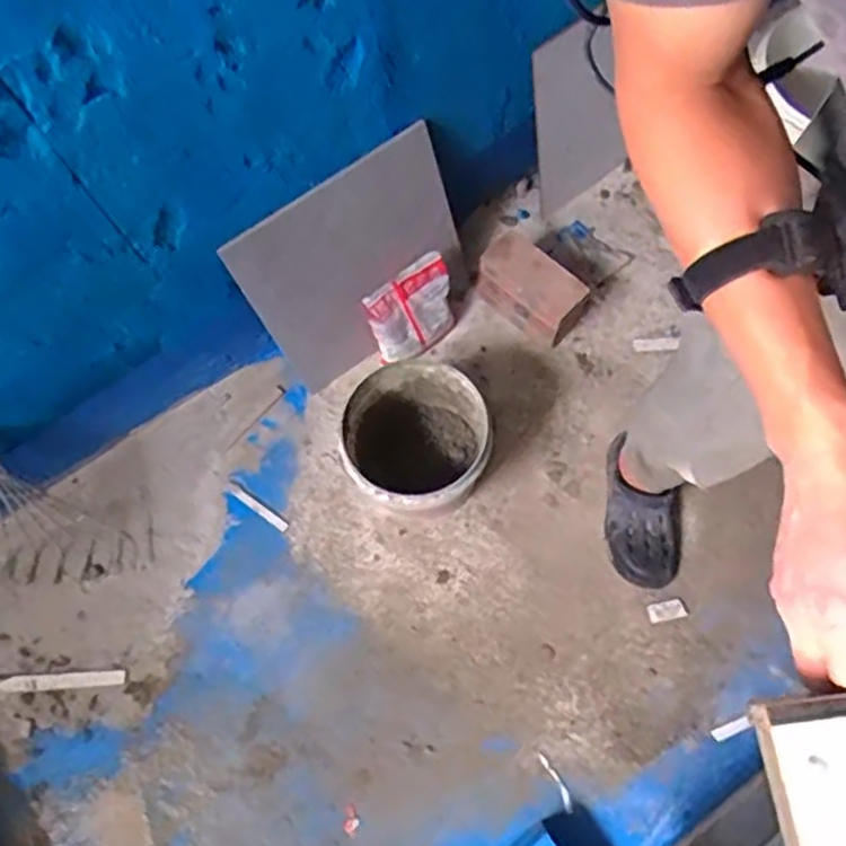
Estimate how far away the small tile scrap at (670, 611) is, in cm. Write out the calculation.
Edge pixels: (647, 616), (685, 607)
Physical size ≈ 6.6 cm
Size in the image = √((685 - 647)² + (616 - 607)²) = 39 px
Focal length ≈ 740 px
Distance = focal length · physical size / size in the image = 740 · 6.6 / 39 = 125.2 cm
